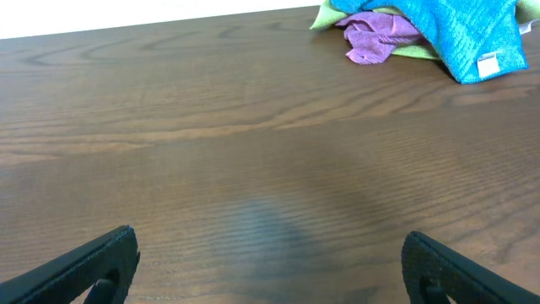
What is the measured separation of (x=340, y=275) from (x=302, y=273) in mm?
29

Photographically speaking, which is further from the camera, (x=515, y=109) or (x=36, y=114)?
(x=36, y=114)

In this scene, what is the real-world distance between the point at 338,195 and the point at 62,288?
223mm

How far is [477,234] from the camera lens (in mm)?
224

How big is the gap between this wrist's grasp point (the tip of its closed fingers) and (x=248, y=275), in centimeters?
13.3

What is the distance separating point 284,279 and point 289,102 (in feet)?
0.701

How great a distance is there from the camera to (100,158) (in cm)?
30.0

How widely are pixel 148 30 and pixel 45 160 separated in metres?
0.317

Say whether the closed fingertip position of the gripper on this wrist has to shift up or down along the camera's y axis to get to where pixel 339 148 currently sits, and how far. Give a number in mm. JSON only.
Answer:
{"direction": "up", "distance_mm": 38}

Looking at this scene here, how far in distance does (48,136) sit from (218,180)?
0.227 m

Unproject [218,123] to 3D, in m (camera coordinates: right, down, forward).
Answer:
(-0.058, -0.032, 0.329)

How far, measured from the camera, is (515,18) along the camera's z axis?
13.81 inches

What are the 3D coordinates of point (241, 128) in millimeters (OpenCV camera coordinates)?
(-30, -26, 321)

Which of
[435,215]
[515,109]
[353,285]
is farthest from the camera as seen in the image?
[515,109]

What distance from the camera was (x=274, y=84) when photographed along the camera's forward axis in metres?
0.377

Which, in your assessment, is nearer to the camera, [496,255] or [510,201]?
[496,255]

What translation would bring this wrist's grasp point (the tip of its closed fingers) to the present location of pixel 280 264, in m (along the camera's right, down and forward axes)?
(0.010, 0.055, 0.121)

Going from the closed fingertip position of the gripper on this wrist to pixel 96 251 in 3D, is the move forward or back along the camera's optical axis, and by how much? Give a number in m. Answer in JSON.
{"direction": "back", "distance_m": 0.020}

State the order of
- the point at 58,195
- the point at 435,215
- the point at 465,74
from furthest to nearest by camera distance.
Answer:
1. the point at 465,74
2. the point at 58,195
3. the point at 435,215

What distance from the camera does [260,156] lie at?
0.957 ft

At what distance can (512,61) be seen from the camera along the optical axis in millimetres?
345

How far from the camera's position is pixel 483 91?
0.347 metres

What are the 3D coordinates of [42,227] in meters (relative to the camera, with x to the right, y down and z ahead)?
(-0.204, 0.070, 0.246)

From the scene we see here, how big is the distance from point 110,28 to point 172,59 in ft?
0.667

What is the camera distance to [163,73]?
410mm

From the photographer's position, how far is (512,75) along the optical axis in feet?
1.199

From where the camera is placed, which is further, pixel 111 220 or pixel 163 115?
pixel 163 115
